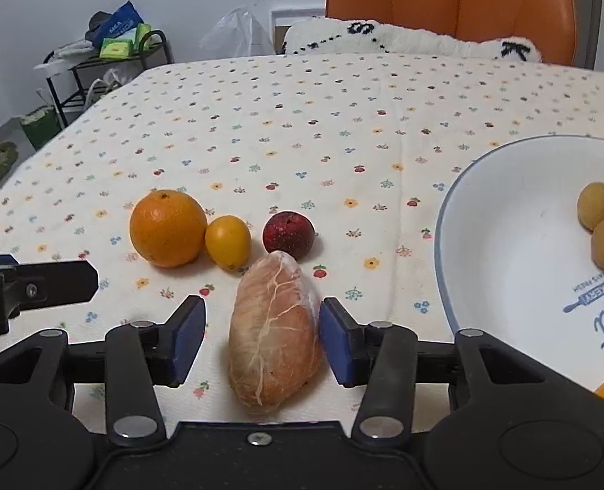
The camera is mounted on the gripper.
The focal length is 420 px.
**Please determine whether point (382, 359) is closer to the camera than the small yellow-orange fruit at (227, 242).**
yes

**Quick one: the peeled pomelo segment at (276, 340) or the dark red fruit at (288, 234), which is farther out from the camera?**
The farther one is the dark red fruit.

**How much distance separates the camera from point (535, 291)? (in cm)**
The camera is 17.6 cm from point (535, 291).

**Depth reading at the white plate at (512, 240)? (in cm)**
19.2 cm from the camera.

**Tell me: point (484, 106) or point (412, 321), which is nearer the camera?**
The closer one is point (412, 321).

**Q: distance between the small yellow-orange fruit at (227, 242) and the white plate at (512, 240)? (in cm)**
14.3 cm

